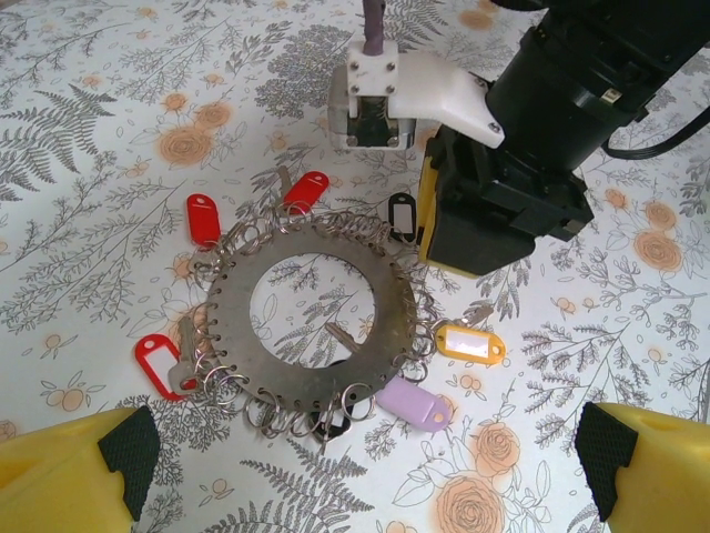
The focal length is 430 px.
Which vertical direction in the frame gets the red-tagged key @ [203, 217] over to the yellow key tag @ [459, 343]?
Down
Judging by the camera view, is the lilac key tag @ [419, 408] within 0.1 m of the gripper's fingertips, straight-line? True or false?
False
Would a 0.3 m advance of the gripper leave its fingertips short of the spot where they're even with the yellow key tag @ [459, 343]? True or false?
False
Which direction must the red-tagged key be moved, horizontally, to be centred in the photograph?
Right
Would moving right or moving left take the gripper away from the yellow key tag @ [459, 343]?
Left
